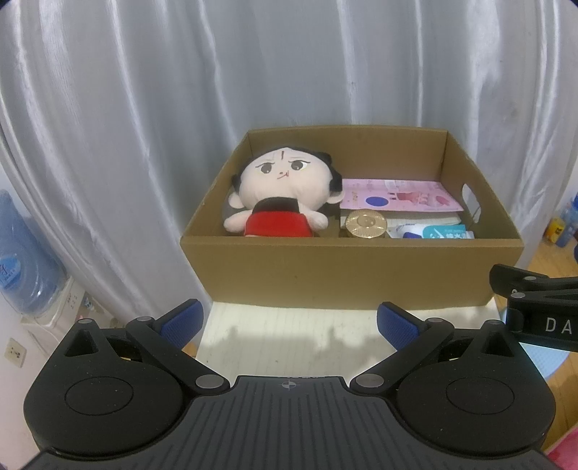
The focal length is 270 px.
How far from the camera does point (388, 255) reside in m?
0.250

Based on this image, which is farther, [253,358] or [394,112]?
[394,112]

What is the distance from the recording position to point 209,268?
30.1 cm

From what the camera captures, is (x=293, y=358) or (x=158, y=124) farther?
(x=158, y=124)

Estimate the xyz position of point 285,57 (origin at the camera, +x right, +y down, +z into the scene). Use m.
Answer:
(-0.015, -0.323, 0.400)

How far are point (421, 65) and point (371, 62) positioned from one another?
11.0 cm

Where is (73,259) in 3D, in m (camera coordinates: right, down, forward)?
(-0.655, 0.057, 0.605)

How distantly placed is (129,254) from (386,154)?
62.0 cm

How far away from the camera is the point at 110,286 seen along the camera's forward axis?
727 mm

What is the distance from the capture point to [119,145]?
1.280 ft

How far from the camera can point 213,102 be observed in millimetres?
457

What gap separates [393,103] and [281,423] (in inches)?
21.32

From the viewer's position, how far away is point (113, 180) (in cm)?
43.3

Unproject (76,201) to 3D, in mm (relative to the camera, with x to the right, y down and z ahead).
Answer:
(-478, -85, 450)

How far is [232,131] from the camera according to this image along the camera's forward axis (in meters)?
0.502

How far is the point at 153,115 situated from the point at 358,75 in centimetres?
36.9

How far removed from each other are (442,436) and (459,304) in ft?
1.015

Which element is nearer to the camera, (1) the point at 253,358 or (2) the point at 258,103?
(1) the point at 253,358

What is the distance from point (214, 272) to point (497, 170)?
2.058 ft

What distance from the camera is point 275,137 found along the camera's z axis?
0.460 m

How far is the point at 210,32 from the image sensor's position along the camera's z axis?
1.207ft
